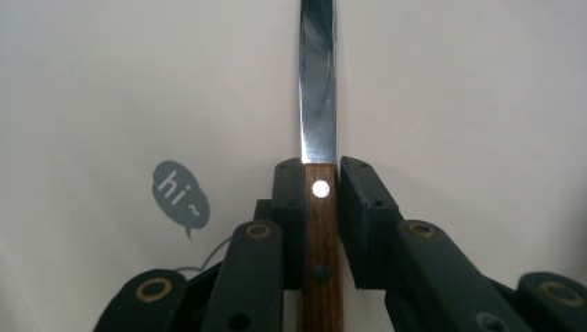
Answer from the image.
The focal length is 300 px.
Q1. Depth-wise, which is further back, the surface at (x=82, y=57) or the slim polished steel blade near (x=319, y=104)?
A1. surface at (x=82, y=57)

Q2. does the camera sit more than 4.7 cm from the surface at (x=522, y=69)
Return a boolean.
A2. True

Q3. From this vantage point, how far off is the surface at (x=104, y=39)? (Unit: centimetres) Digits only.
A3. 14

